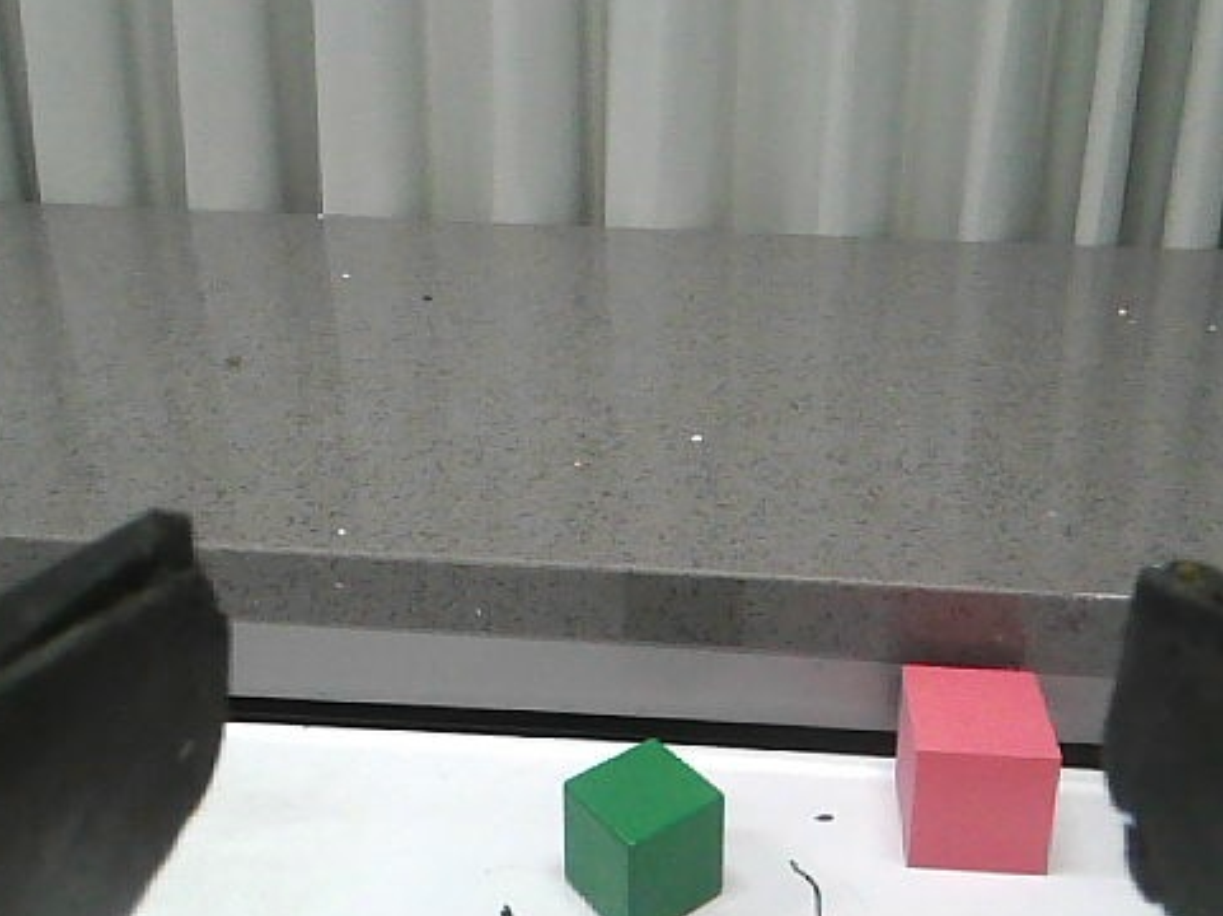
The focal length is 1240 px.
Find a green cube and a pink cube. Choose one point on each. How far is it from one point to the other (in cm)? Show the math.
Green cube: at (642, 815), depth ≈ 49.4 cm
Pink cube: at (977, 764), depth ≈ 51.7 cm
Difference across the image ≈ 13.8 cm
Depth difference = 51.7 - 49.4 = 2.3 cm
Straight-line distance = √(difference across the image² + depth difference²) = √(13.8² + 2.3²) = 14.0 cm
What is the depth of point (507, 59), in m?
1.149
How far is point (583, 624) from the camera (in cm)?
59.5
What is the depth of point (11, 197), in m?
1.261
